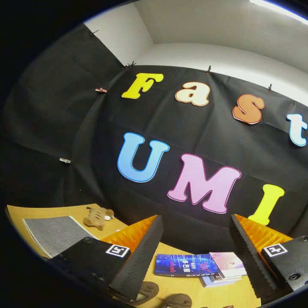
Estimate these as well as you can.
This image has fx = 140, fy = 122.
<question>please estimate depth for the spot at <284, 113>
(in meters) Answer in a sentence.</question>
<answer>Relative to the camera, the spot at <284, 113> sits at a depth of 0.627 meters.</answer>
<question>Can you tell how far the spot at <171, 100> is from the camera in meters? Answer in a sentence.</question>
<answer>The distance between the lens and the spot at <171, 100> is 0.941 meters.</answer>
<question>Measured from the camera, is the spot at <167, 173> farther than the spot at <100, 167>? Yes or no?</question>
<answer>No</answer>
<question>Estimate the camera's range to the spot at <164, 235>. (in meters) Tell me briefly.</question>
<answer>The scene depth at the spot at <164, 235> is 0.763 meters.</answer>
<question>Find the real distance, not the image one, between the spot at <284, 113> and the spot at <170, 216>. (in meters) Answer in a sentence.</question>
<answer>In the real scene, the spot at <284, 113> and the spot at <170, 216> are separated by 1.131 meters, point to point.</answer>
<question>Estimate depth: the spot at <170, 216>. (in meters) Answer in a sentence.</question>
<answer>Seen from the camera, the spot at <170, 216> lies at a depth of 0.775 meters.</answer>
